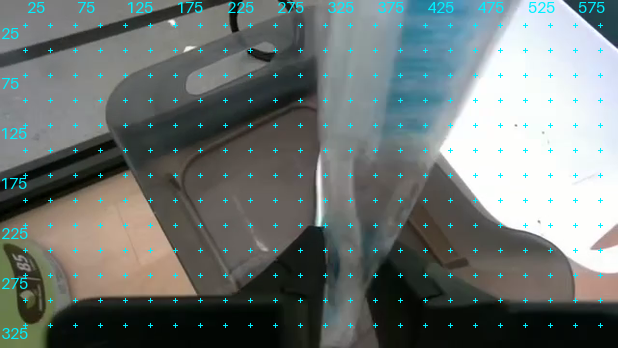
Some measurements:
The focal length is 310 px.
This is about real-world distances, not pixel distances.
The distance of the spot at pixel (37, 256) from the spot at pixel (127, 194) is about 6 cm.
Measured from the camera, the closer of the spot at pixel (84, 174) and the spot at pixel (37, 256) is the spot at pixel (37, 256).
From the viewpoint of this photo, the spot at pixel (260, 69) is 19 cm away.
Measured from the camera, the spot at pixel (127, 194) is 21 cm away.
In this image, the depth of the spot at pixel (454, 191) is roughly 18 cm.
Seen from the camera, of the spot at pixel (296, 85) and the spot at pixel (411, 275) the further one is the spot at pixel (296, 85).
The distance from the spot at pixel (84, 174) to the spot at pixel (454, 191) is 23 cm.
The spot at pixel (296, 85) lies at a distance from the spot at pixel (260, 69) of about 4 cm.
